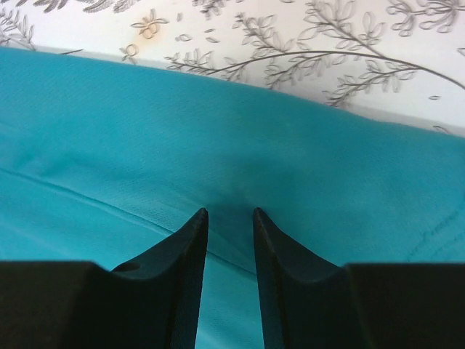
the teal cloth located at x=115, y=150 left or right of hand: left
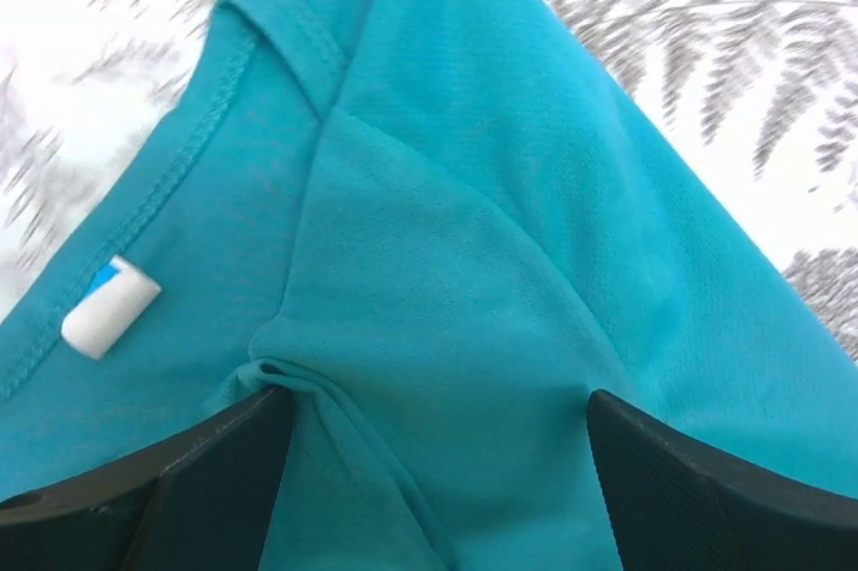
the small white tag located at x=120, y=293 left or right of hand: left
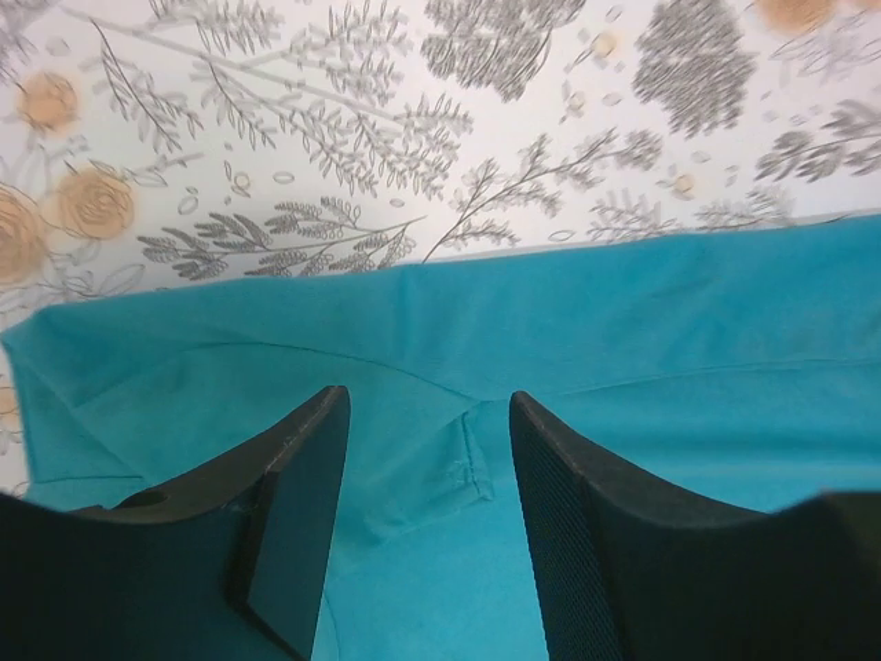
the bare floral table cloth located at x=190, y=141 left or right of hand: left
